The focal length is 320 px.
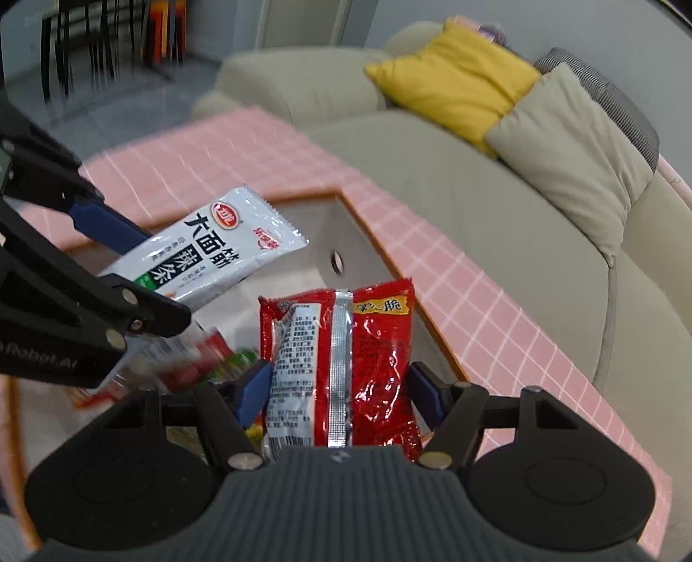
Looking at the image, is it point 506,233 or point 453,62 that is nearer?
point 506,233

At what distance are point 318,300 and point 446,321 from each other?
250 mm

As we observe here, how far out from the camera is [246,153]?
1.462 feet

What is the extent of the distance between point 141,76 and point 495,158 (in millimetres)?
2276

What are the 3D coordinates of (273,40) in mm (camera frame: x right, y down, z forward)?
(-462, -1731, 1681)

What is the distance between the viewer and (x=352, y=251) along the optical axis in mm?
250

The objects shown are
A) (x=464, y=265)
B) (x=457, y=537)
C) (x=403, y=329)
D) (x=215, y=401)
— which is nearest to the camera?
(x=457, y=537)

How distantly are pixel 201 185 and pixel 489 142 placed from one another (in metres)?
0.599

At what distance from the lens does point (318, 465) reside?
0.055m

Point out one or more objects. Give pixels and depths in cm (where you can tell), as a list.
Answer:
- red snack packet (341, 359): 12.2 cm
- white packet (208, 254)
- box (367, 241)

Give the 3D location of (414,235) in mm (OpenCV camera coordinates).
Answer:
(101, -76, 422)

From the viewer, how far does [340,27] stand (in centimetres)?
191.2

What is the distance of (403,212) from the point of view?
1.469ft

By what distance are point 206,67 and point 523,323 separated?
7.758ft

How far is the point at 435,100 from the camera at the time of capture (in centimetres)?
63.3

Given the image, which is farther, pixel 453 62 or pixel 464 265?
pixel 453 62

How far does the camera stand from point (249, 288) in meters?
0.282

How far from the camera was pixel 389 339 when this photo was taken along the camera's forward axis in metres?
0.126
